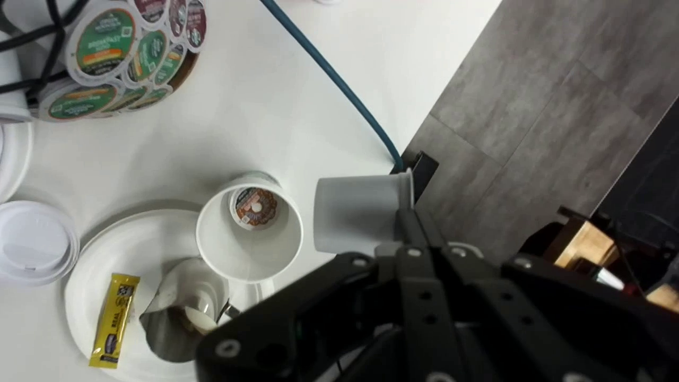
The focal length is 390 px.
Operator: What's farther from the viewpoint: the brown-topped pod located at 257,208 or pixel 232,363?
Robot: the brown-topped pod located at 257,208
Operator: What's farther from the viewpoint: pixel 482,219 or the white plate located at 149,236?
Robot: pixel 482,219
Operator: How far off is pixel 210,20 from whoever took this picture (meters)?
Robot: 0.401 m
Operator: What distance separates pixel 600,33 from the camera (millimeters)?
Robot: 1394 mm
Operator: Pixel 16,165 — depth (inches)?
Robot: 14.9 in
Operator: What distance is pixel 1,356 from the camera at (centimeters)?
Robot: 44.1 cm
